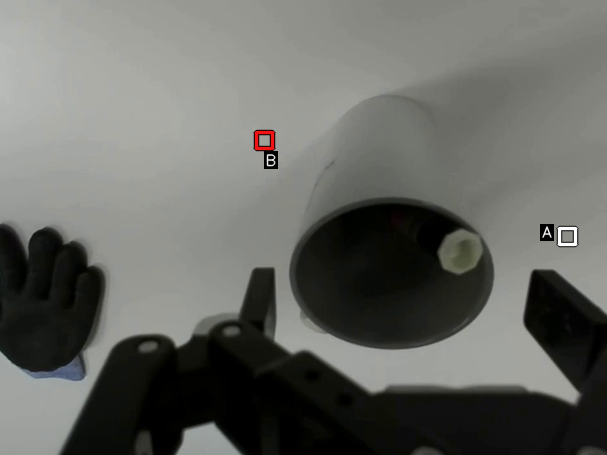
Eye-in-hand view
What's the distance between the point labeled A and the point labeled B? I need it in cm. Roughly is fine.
22 centimeters
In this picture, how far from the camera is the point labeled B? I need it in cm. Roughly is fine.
31 centimeters
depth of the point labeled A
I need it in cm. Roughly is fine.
33 centimeters
